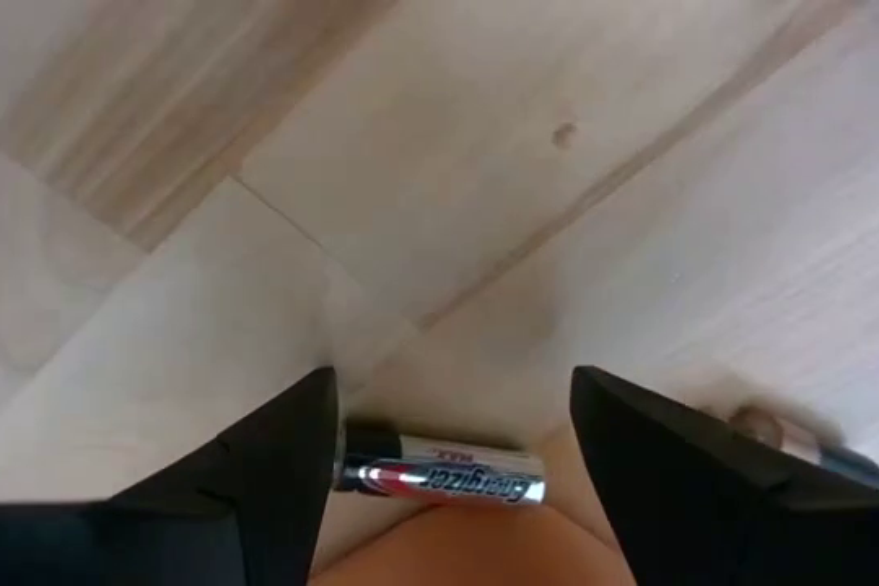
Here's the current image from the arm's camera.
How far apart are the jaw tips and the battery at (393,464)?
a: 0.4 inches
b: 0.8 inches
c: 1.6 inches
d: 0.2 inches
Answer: b
